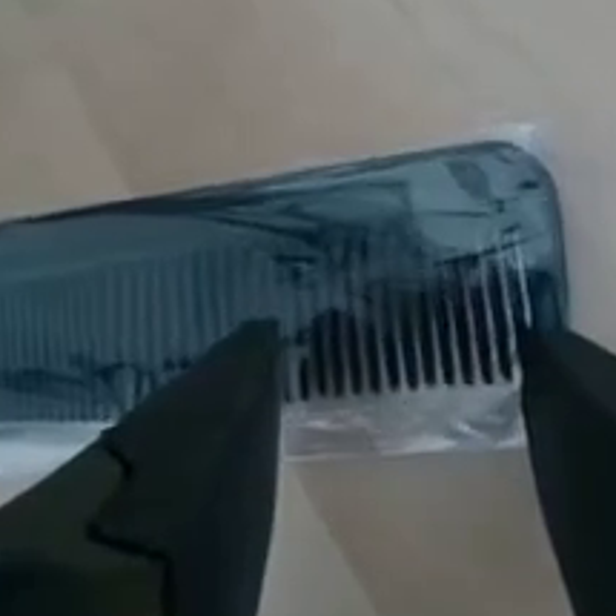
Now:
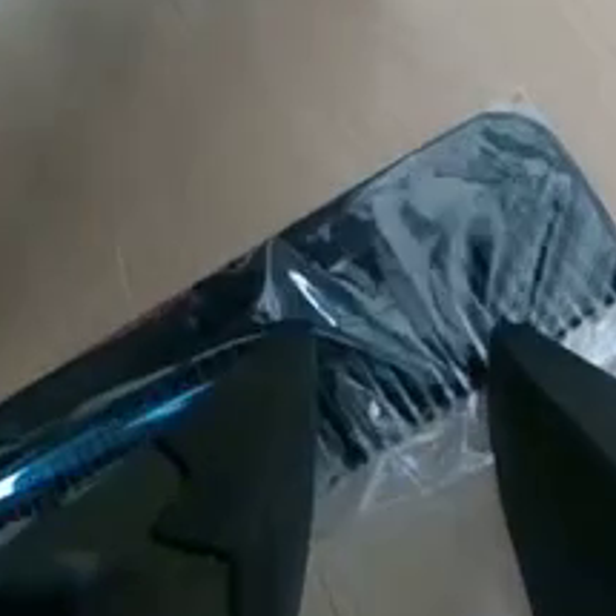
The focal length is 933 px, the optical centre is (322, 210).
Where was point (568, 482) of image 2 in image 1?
on the gripper
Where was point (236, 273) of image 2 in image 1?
moved
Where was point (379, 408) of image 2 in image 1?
moved
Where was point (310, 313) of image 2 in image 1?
moved
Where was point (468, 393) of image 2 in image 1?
moved
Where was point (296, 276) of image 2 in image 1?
moved
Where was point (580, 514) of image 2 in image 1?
on the gripper
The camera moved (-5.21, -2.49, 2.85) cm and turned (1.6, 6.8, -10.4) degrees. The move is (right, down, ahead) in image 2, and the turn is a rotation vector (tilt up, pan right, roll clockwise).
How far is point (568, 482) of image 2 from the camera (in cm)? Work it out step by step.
In image 1: it moves with the camera, so can't triangulate
Depth ≈ 8.1 cm
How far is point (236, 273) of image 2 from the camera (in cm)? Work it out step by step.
In image 1: it moved, so can't triangulate
Depth ≈ 10.4 cm
